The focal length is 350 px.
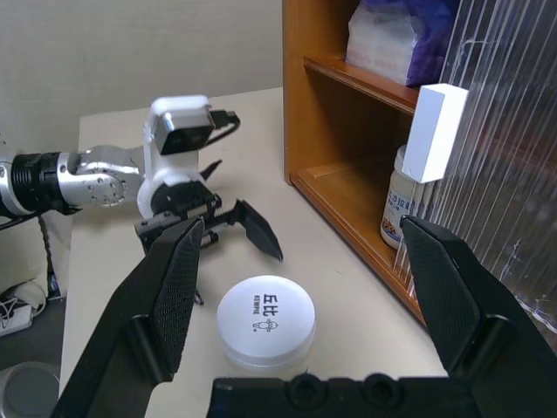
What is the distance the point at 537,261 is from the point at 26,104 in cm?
110.7

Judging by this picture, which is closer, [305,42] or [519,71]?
[519,71]

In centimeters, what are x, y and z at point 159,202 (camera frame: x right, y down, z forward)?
(-10.1, -0.6, 29.0)

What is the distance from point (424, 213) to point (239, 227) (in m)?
0.202

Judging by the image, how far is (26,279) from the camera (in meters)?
1.133

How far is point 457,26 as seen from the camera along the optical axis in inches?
7.43

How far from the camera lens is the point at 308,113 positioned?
1.309ft

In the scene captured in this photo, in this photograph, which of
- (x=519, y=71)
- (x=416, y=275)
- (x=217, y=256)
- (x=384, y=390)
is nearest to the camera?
(x=384, y=390)

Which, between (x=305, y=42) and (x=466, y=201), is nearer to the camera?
(x=466, y=201)

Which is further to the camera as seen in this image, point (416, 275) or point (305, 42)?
point (305, 42)

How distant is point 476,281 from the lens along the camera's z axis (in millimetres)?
75

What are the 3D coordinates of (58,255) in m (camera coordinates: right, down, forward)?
(-0.757, 0.159, 1.165)

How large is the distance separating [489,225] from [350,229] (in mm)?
152

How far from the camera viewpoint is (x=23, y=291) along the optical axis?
111.3cm

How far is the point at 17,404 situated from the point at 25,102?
33.89 inches

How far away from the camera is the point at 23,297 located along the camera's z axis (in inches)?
43.74

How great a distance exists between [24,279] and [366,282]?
1.243 metres

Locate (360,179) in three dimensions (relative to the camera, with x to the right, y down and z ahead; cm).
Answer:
(10.1, -3.7, 42.8)

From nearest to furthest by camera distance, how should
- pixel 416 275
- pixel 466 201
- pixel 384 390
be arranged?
pixel 384 390 → pixel 416 275 → pixel 466 201

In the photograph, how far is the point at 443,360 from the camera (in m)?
0.080

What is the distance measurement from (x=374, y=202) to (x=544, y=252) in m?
0.210

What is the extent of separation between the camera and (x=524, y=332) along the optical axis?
0.064 metres

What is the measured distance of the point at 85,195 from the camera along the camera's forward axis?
1.079 ft
